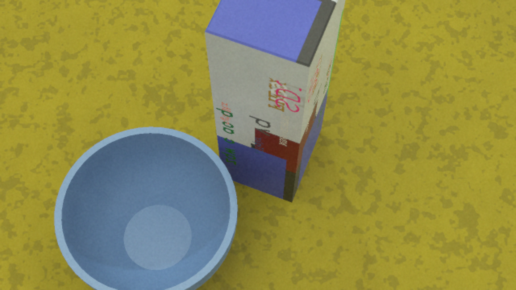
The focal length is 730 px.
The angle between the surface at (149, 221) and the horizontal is 0 deg.
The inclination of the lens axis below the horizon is 66 deg.
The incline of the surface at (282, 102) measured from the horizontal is 90 deg.
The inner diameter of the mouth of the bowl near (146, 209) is 86 millimetres.
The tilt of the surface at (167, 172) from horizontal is 55 deg.
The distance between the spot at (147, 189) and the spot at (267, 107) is 121 millimetres.
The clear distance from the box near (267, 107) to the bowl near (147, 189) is 5 millimetres.
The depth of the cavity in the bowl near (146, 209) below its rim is 48 millimetres.
